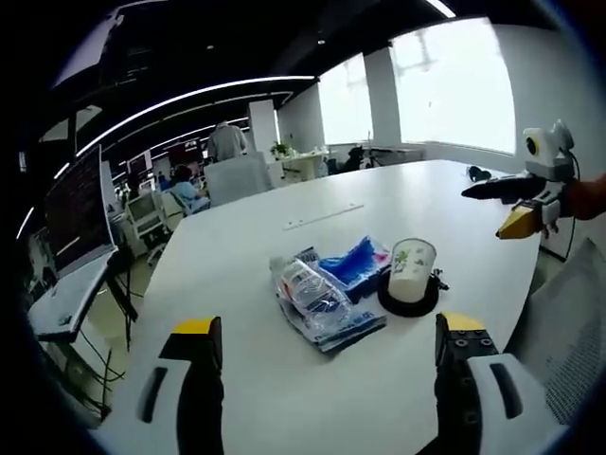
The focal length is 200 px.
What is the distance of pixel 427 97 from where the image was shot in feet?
6.370

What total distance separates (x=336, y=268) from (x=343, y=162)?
2.823 metres

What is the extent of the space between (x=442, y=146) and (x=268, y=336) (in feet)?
8.803

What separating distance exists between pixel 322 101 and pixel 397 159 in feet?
8.756

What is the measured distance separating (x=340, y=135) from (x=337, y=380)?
4253mm

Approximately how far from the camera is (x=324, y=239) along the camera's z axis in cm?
50.2

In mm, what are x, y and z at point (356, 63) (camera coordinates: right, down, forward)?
(616, -3060, 2618)

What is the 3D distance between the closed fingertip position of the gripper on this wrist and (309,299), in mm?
135

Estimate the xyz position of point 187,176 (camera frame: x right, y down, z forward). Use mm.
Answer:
(-1680, -703, 1999)

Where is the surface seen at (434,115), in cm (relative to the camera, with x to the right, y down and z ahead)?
(146.4, -154.9, 198.7)

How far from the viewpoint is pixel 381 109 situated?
8.663 ft

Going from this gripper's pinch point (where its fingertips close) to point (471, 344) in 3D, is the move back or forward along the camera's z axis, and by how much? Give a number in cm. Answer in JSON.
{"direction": "back", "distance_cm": 6.0}

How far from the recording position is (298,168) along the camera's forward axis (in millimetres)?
4623

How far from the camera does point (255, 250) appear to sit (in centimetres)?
49.4

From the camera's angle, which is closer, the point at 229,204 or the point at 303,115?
the point at 229,204

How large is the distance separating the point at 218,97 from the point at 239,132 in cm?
271.6

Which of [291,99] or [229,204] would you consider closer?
[229,204]

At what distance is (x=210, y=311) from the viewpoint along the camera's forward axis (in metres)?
0.305

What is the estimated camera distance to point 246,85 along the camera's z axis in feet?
11.709

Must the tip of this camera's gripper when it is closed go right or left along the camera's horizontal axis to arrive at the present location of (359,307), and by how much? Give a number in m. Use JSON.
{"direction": "right", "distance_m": 0.058}

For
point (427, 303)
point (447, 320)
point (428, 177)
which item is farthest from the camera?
point (428, 177)

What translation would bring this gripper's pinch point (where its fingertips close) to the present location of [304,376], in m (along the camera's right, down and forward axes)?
(-0.019, 0.120, 0.070)

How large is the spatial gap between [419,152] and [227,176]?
235.8 cm

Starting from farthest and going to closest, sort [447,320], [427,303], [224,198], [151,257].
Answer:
1. [151,257]
2. [224,198]
3. [427,303]
4. [447,320]

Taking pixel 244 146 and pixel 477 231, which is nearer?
pixel 477 231

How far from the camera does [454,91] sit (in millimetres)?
1561

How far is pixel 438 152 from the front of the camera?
2.107 meters
